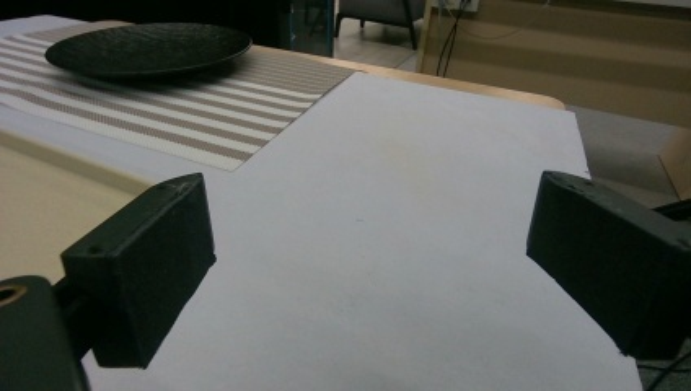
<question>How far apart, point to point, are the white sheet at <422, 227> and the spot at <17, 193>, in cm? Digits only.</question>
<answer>24.6</answer>
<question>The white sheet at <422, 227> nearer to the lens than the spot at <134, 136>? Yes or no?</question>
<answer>yes</answer>
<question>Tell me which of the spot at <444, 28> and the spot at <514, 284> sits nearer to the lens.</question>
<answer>spot at <514, 284></answer>
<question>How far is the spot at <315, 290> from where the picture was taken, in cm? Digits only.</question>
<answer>16.6</answer>
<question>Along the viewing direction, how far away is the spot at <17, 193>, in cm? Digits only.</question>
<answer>21.4</answer>
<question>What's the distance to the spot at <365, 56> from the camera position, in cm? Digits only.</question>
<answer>280.1</answer>
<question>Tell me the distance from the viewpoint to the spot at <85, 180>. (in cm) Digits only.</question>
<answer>22.8</answer>
